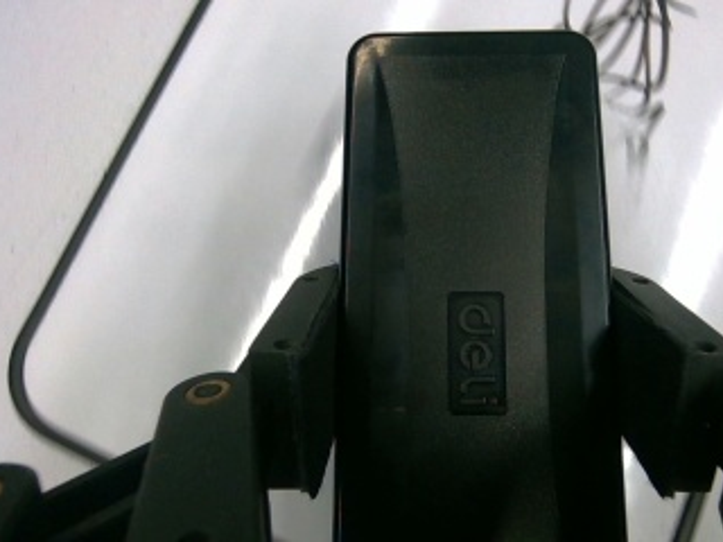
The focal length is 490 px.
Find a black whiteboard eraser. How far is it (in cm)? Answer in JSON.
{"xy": [473, 294], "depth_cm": 8.0}
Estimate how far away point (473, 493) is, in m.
0.07
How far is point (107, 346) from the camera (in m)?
0.12
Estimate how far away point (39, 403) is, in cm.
12.2
